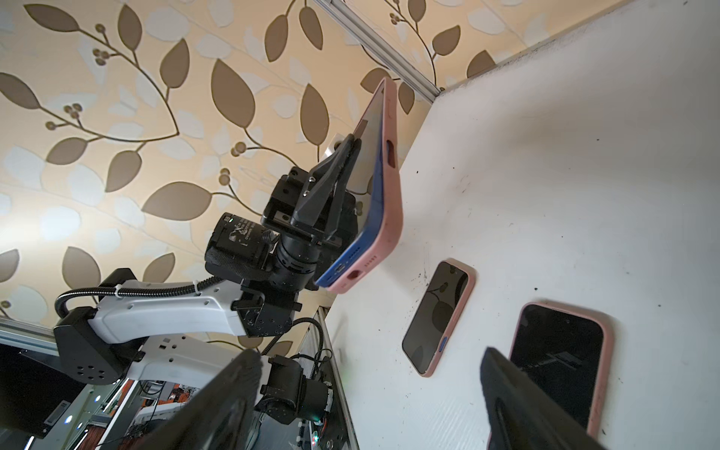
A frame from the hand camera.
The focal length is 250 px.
The gripper is lined up with the pink phone case at (376, 254) once it moves 0.00 meters right and 0.02 meters up.
Along the gripper's pointing direction, the pink phone case at (376, 254) lies ahead of the fingertips by 0.03 meters.
